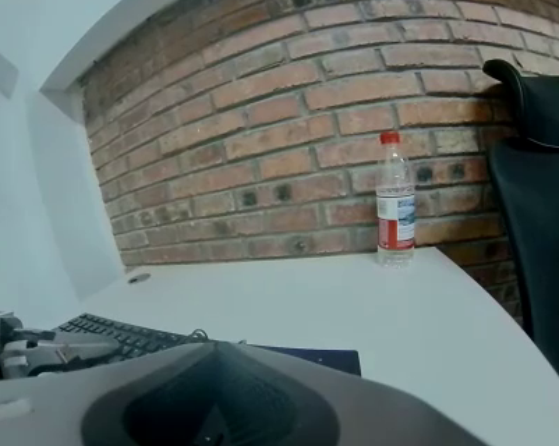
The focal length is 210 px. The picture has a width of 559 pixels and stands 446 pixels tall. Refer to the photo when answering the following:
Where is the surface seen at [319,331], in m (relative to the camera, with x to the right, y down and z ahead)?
(0.062, 0.147, 0.278)

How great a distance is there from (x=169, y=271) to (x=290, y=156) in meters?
0.46

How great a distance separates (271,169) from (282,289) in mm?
274

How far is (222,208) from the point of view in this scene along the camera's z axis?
1.769ft

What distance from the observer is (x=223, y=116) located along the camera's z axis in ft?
1.60

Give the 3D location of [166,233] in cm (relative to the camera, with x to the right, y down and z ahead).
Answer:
(-34.3, 2.8, 58.2)

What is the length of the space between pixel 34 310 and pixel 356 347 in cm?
83.3

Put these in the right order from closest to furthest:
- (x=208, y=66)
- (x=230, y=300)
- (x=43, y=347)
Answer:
(x=43, y=347)
(x=230, y=300)
(x=208, y=66)

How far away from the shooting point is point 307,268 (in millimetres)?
473

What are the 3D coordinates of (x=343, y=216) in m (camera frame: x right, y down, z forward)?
(0.148, -0.015, 0.500)

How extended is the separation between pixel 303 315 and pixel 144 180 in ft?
1.91

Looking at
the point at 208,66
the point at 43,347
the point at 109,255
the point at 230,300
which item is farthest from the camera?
the point at 109,255

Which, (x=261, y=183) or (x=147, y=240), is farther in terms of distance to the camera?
(x=147, y=240)

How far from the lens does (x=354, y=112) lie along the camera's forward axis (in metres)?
0.45

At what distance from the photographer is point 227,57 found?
17.85 inches

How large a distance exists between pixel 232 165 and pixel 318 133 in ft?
0.71

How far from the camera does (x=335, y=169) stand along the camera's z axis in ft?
1.58

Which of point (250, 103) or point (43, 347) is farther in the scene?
point (250, 103)

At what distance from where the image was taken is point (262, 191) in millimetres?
516

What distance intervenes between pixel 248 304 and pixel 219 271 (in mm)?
186

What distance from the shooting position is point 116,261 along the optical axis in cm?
62.7

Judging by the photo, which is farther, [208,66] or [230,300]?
[208,66]

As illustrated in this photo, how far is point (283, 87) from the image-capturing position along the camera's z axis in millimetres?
456
